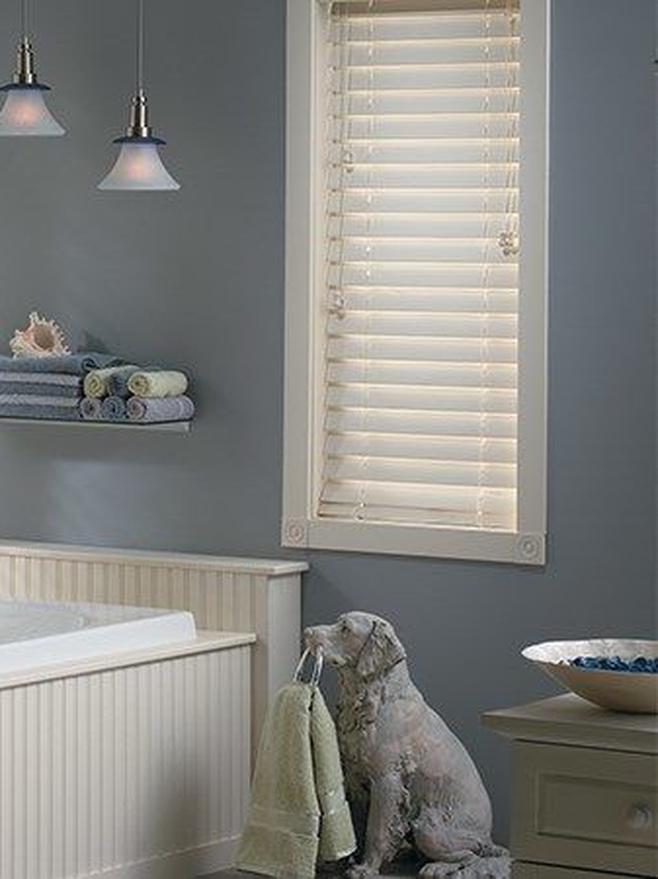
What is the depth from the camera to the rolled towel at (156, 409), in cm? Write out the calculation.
Opposite edges: (125, 411), (194, 408)
Real size across the view: about 16.6 cm
Apparent size = sqrt((194 - 125)^2 + (411 - 408)^2) = 69 px
Focal length: about 2120 px
Depth = focal length * real size / apparent size = 2120 * 16.6 / 69 = 510.0 cm
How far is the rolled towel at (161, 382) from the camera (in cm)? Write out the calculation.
Opposite edges: (128, 384), (188, 384)
Real size across the view: about 14.5 cm
Apparent size = 188 - 128 = 60 px
Depth = focal length * real size / apparent size = 2120 * 14.5 / 60 = 512.3 cm
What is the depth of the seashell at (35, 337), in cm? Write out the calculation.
Opposite edges: (8, 344), (67, 344)
Real size across the view: about 14.9 cm
Apparent size = 67 - 8 = 59 px
Depth = focal length * real size / apparent size = 2120 * 14.9 / 59 = 535.4 cm
